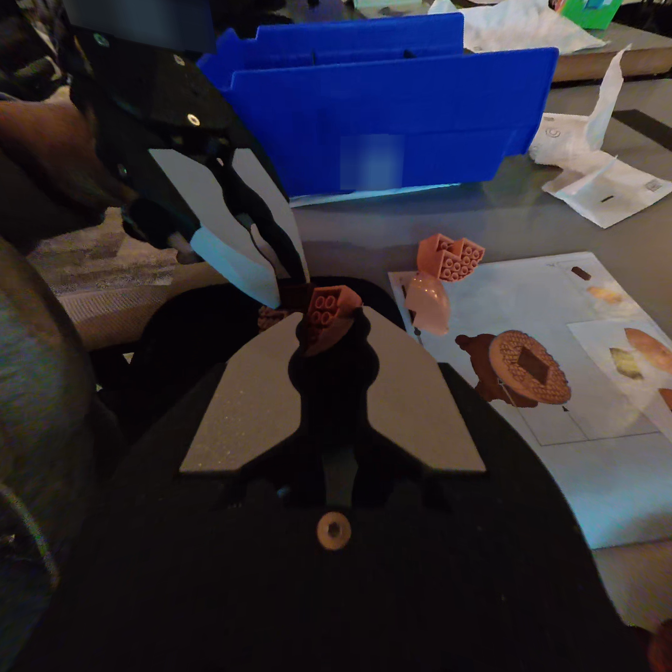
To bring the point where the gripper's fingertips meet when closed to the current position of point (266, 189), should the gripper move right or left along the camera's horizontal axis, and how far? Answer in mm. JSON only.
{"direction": "left", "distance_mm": 43}

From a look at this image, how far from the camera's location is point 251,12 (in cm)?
69.8

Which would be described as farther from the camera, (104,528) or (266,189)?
(266,189)

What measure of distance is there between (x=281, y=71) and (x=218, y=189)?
131mm

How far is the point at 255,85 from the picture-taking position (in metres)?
0.213

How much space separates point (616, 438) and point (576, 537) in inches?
5.92

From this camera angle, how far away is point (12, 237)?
7.04 inches

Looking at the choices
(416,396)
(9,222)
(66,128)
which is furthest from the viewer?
(9,222)

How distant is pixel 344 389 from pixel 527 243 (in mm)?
223

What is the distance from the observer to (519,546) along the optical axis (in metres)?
0.051

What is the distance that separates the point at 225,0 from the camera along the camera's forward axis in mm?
608

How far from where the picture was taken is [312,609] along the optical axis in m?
0.041

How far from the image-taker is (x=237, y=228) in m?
0.151

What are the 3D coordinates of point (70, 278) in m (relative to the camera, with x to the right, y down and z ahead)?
(-1.176, -0.253, 1.249)

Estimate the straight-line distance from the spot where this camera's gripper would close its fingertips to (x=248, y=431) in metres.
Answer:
0.083

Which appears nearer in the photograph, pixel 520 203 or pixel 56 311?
pixel 56 311

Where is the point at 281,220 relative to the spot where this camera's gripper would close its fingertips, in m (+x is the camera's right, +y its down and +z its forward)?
(-0.033, -0.062, 0.034)

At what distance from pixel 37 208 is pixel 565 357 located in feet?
1.145

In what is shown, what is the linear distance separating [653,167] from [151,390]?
21.30 inches

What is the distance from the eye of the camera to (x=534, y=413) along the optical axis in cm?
16.5

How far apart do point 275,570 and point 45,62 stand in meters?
2.796

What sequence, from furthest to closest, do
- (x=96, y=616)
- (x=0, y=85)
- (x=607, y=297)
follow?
(x=0, y=85) > (x=607, y=297) > (x=96, y=616)

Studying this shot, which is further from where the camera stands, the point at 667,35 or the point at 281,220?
the point at 667,35

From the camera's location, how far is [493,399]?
17.3 centimetres

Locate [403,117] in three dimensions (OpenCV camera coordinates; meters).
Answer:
(0.058, -0.187, 0.241)

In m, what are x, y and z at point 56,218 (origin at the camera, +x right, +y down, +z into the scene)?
(-0.180, -0.076, 0.182)

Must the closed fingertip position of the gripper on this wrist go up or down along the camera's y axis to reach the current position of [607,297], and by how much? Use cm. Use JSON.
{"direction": "up", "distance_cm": 2.0}
